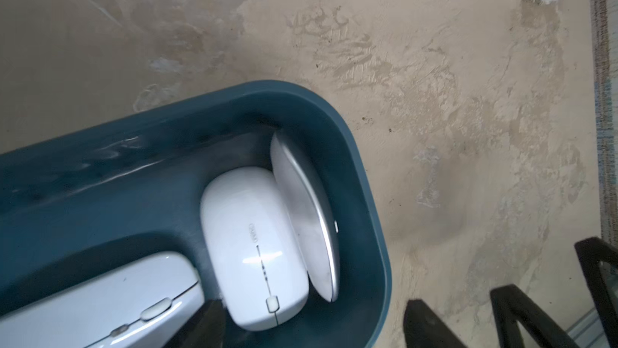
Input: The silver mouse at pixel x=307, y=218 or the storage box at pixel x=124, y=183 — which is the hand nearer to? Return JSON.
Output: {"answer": "silver mouse"}
